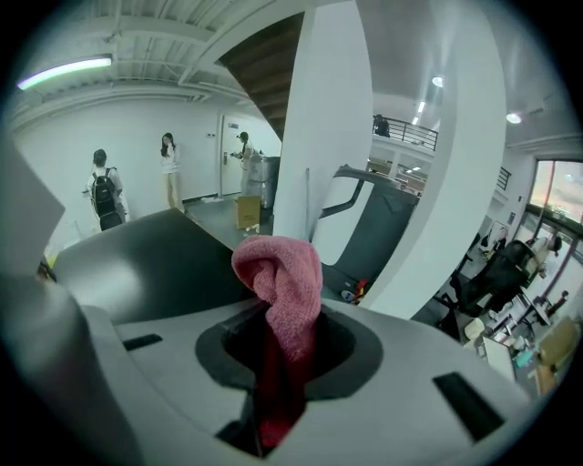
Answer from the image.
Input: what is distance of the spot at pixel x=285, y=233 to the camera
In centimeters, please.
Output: approximately 123.9 cm
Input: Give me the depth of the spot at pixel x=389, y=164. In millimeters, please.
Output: approximately 4804 mm
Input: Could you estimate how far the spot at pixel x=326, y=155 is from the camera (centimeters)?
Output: approximately 124.8 cm
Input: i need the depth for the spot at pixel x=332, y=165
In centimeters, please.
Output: approximately 142.3 cm
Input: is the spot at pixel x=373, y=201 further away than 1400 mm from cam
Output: no
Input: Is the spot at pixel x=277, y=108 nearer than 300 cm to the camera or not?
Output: yes
